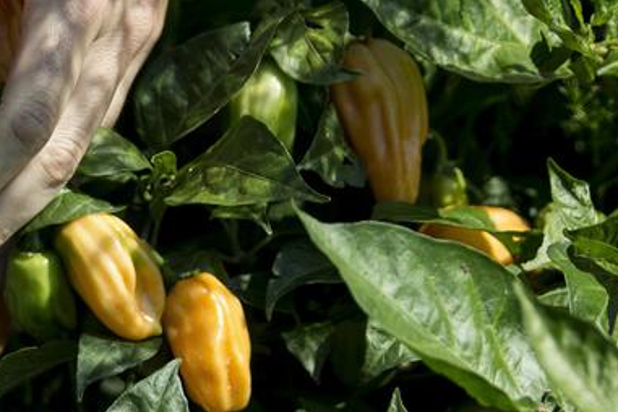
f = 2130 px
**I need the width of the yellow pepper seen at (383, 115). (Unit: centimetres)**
2.9 cm

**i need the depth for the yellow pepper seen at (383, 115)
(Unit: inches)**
27.2 in

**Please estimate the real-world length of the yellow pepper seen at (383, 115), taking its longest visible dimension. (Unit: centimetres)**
5.3 cm

